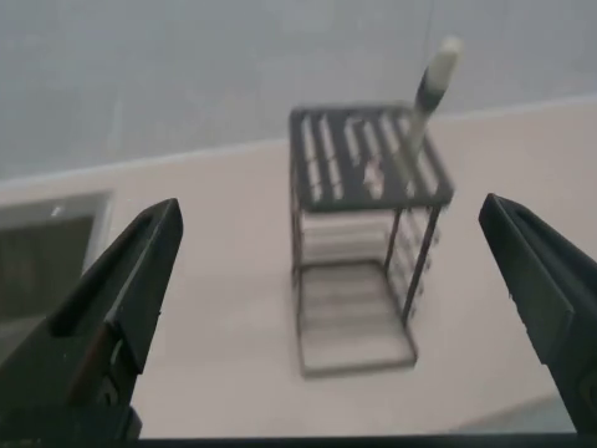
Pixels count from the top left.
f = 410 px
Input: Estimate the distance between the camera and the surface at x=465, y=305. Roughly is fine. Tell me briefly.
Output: Approximately 402mm.
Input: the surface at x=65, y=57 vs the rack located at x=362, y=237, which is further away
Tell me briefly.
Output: the surface at x=65, y=57
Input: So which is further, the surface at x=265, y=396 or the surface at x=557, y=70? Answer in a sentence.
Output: The surface at x=557, y=70 is the farther one.
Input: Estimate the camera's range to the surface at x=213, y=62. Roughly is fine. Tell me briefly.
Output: 656mm or so.
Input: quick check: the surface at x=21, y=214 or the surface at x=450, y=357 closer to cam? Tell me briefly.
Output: Going with the surface at x=450, y=357.
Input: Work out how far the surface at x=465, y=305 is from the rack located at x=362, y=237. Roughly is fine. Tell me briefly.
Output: ~140mm
